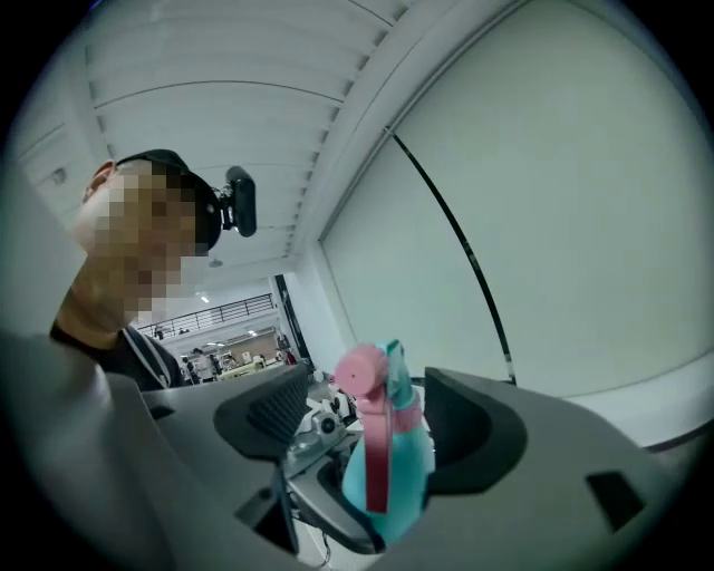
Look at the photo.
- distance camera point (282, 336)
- Roughly 666.0 centimeters.
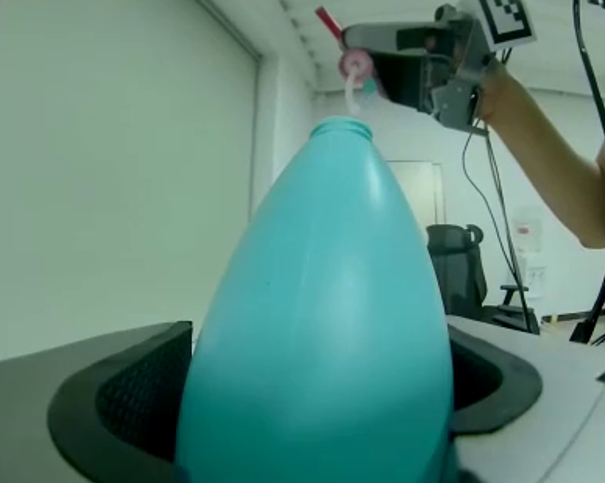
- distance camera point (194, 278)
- Roughly 138.6 centimeters.
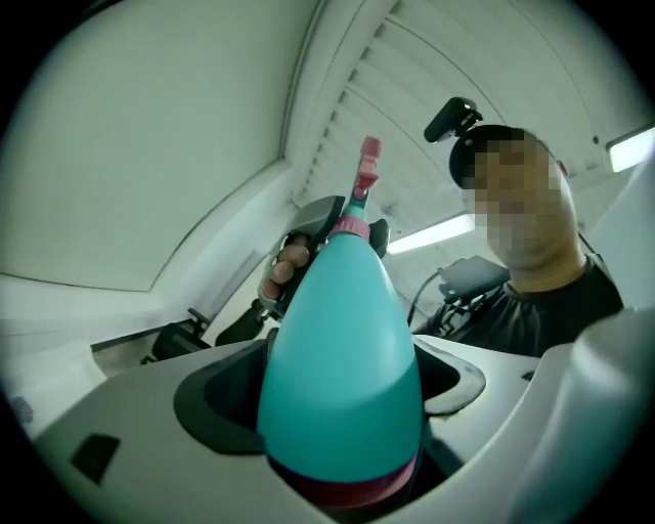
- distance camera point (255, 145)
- Roughly 124.6 centimeters.
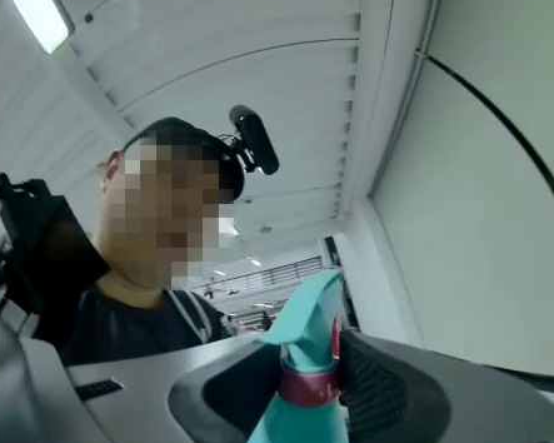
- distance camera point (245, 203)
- Roughly 269.9 centimeters.
